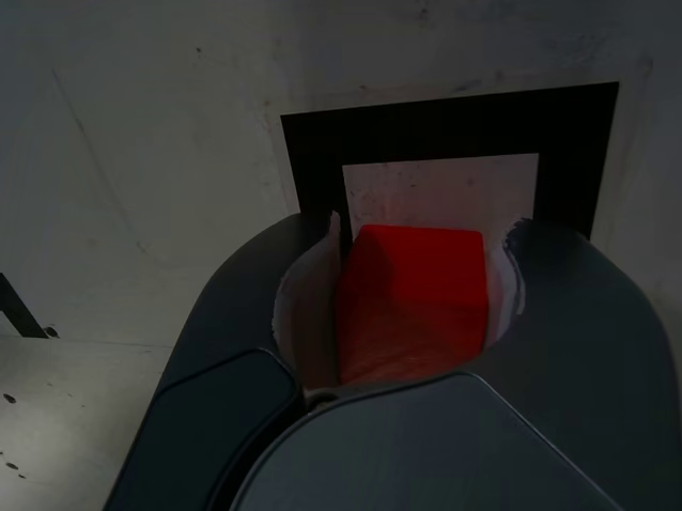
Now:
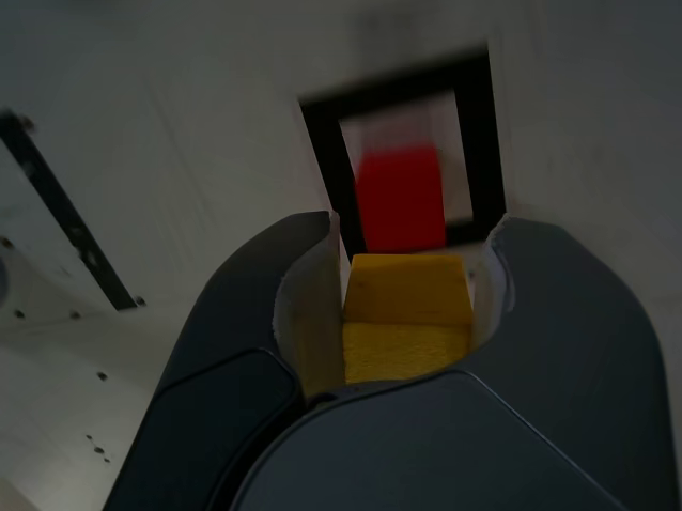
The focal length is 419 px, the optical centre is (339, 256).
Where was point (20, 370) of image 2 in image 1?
out of view
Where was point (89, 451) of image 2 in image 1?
[0, 465]
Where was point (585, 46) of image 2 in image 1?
out of view
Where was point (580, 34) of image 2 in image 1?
out of view
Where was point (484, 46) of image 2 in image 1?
[615, 76]
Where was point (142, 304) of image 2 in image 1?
[55, 335]
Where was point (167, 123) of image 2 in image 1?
[77, 114]
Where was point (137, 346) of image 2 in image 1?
[50, 378]
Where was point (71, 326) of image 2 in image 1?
out of view
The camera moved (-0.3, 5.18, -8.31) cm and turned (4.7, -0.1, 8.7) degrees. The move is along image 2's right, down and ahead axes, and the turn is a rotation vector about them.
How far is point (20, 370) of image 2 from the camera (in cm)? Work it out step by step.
In image 1: out of view, so can't triangulate
Depth by eye ≈ 37.3 cm
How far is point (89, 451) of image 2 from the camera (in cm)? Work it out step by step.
In image 1: (0, 465)
Lens distortion: small
Without the rotation = (0, 465) rotated by (-4.7, 0.1, -8.7) degrees = (24, 562)
Disparity in y = 562 - 451 = 111 px
Pixels from centre = 562 - 256 = 306 px
Depth = (focal length · move down - pixels from centre · move ahead) / disparity = (419 · 5.18 - 306 · (-8.31)) / 111 = (2170.42 - (-2542.86)) / 111 = 4713.28 / 111 = 42.5 cm
